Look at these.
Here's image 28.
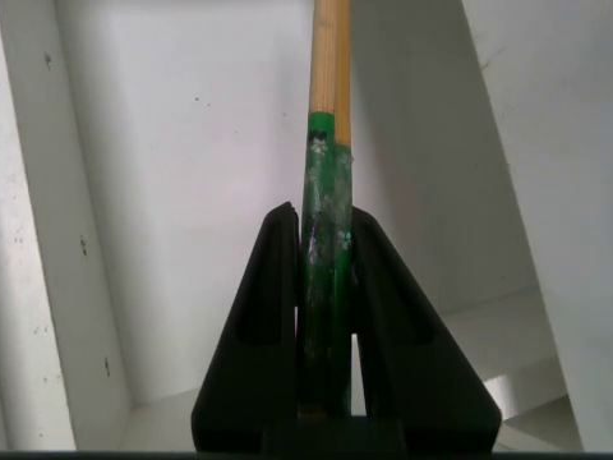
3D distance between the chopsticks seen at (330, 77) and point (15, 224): 11.0 cm
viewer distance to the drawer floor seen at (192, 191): 28.8 cm
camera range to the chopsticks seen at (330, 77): 11.8 cm
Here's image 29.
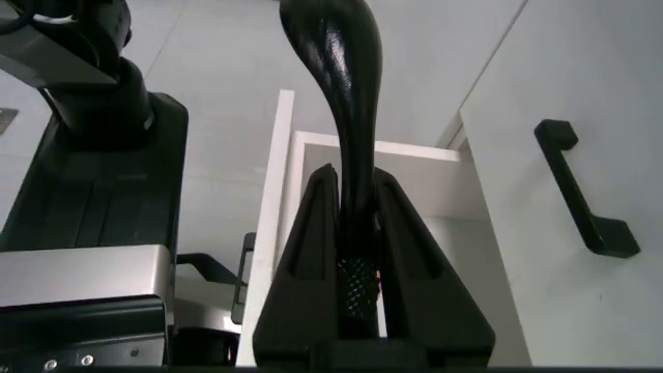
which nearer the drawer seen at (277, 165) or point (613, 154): Point (613, 154)
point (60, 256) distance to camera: 30.8 cm
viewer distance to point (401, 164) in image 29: 43.9 cm
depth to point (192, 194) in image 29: 96.2 cm
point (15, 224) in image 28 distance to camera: 13.1 cm
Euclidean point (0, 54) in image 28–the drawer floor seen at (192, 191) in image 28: 15.6 cm
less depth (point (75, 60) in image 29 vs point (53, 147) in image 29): Point (75, 60) in image 29
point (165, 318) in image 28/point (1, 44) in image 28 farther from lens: Point (165, 318) in image 28
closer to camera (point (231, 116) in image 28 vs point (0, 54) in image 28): Point (0, 54) in image 28
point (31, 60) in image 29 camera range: 27.1 cm
